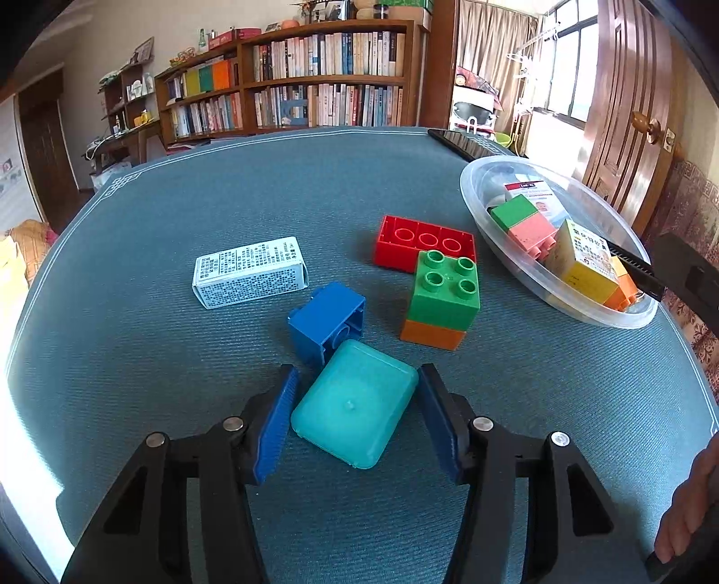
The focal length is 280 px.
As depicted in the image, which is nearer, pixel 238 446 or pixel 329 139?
pixel 238 446

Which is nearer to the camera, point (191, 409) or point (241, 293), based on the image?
point (191, 409)

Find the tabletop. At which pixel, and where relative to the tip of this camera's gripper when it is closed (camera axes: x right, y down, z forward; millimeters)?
[135, 342], offset (-138, -8, 2)

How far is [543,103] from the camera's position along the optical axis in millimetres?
2495

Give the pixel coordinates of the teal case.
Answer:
(355, 402)

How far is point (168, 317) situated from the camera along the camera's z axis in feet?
0.480

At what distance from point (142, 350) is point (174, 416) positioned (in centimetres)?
5.2

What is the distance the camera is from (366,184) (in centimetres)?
26.3

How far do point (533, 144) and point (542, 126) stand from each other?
357 mm

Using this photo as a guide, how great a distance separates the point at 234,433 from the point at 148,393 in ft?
0.289

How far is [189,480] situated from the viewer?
0.286ft

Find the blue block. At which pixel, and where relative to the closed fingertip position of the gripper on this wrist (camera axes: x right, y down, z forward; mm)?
(327, 320), offset (-11, -27, -18)

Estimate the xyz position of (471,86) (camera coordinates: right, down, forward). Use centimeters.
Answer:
(188.1, -345.5, 315.4)

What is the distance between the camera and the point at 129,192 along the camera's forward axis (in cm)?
27.8

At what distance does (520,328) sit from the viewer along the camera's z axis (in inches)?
5.94

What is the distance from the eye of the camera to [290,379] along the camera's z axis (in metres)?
0.107

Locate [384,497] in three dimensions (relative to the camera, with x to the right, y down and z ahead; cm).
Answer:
(1.2, 8.2, 9.2)

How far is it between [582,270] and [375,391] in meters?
0.148

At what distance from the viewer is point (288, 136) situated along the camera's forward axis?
1.261 feet

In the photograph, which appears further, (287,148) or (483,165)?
(287,148)
